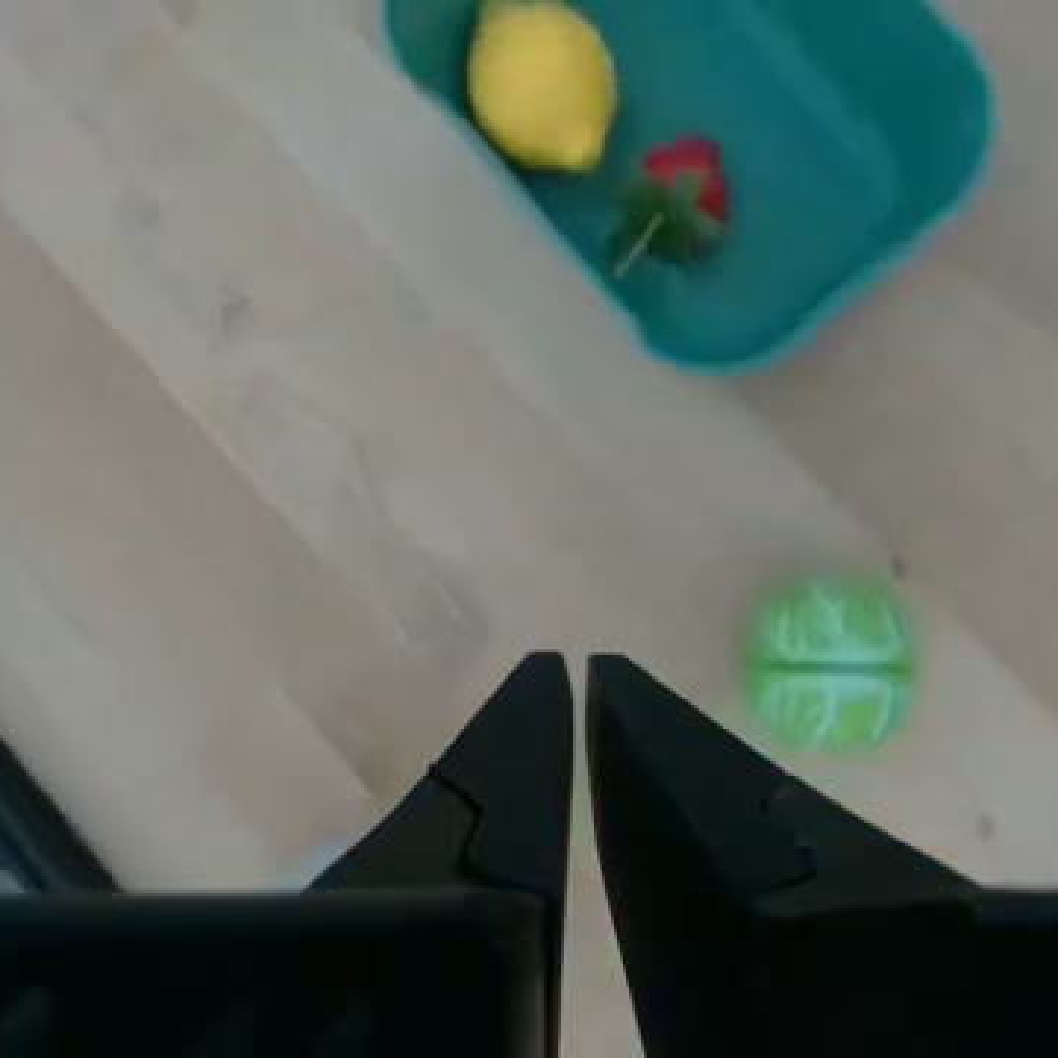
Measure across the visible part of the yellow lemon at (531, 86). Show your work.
Physical size ~ 4.2 cm
Endpoints: (471, 86), (615, 86)
Apparent size = 615 - 471 = 144 px
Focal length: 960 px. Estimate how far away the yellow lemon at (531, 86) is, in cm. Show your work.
Distance from the camera = focal length * physical size / apparent size = 960 * 4.2 / 144 = 28.0 cm
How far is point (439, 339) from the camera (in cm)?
33.0
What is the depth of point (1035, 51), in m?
0.273
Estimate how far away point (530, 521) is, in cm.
32.4
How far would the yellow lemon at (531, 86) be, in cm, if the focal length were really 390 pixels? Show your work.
Distance from the camera = focal length * physical size / apparent size = 390 * 4.2 / 144 = 11.4 cm
